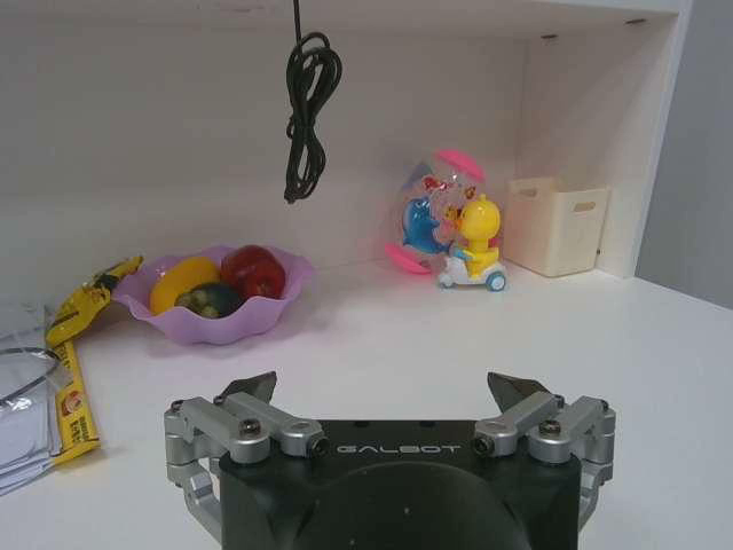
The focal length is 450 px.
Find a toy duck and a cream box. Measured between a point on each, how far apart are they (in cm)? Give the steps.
Toy duck: at (472, 243), depth ≈ 58.4 cm
Cream box: at (557, 224), depth ≈ 60.9 cm
Difference in the image plane ≈ 12.6 cm
Depth difference = 60.9 − 58.4 = 2.5 cm
Total distance = √(difference in the image plane² + depth difference²) = √(12.6² + 2.5²) = 12.8 cm
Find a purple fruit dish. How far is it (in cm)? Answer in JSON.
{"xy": [212, 291], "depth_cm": 46.3}
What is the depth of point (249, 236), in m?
0.630
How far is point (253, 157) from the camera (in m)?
0.596
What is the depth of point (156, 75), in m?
0.518
